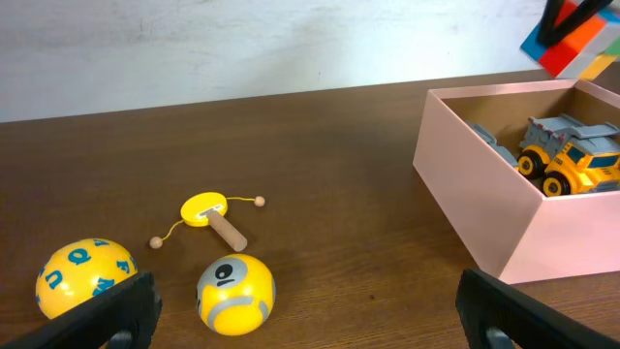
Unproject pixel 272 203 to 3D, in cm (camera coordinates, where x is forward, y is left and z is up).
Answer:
(36.1, 4.4, -3.2)

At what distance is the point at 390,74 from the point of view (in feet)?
2.075

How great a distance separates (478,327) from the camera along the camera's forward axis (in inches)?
3.35

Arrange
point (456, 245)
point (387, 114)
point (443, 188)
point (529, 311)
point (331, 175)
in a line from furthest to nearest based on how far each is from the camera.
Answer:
point (387, 114), point (331, 175), point (443, 188), point (456, 245), point (529, 311)

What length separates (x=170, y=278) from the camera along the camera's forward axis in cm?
28.3

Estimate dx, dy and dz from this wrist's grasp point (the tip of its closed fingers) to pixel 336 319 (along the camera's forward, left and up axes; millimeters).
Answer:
(154, -21, -81)

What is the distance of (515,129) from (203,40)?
491mm

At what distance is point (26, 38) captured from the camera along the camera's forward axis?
0.478 m

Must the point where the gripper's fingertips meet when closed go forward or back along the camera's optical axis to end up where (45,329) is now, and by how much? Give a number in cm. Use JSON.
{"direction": "back", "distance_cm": 3.4}

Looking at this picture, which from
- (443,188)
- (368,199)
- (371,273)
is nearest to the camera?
(371,273)

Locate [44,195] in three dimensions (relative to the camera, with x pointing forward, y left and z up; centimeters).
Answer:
(38.2, 32.9, -2.5)

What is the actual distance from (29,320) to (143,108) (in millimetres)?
407

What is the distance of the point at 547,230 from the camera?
0.734 ft

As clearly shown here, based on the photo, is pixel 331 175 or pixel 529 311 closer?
pixel 529 311

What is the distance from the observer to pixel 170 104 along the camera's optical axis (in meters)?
0.579

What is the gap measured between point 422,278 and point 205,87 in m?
0.487

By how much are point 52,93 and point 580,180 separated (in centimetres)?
75.6

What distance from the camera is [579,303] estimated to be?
254mm

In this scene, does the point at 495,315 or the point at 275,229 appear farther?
the point at 275,229

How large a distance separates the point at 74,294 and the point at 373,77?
0.577m

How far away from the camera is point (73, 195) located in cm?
38.1

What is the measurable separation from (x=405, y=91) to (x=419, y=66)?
0.078 metres

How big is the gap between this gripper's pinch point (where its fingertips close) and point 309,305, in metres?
0.180

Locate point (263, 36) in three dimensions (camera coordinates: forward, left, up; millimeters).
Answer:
(545, 83, 242)

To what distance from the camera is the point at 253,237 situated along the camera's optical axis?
321mm

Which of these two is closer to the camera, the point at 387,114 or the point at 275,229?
the point at 275,229

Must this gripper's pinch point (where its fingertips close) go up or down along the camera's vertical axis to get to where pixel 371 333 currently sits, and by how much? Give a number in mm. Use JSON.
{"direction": "down", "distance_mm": 88}
